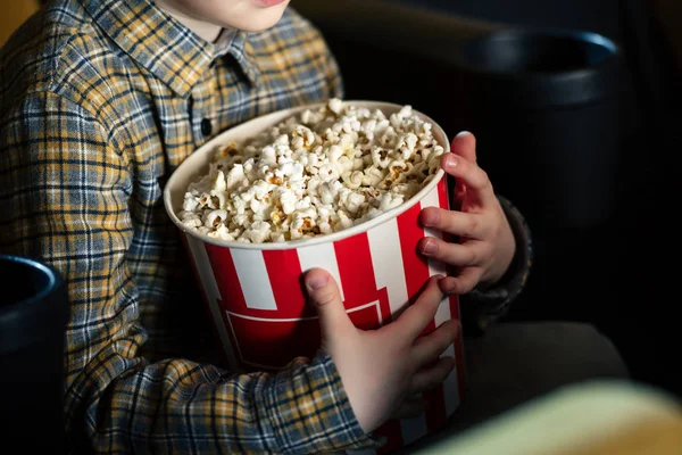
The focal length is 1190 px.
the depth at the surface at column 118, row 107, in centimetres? 84.6 cm
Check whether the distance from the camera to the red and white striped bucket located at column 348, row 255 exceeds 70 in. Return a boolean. False
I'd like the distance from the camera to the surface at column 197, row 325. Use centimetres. 92.7 cm
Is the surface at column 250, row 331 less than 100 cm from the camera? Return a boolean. True
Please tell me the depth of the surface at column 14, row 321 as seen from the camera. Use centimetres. 61.7 cm
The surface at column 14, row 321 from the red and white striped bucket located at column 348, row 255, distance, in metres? 0.217 m
